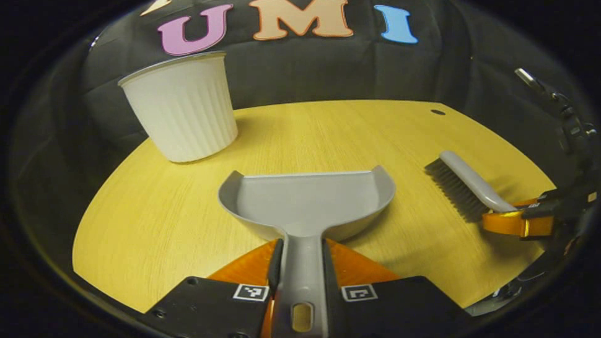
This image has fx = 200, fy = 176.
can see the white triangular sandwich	nope
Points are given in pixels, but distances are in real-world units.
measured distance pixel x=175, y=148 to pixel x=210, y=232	21.7 centimeters
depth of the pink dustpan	can't see any pink dustpan
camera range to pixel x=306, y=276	10.3 centimeters
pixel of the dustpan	x=307, y=203
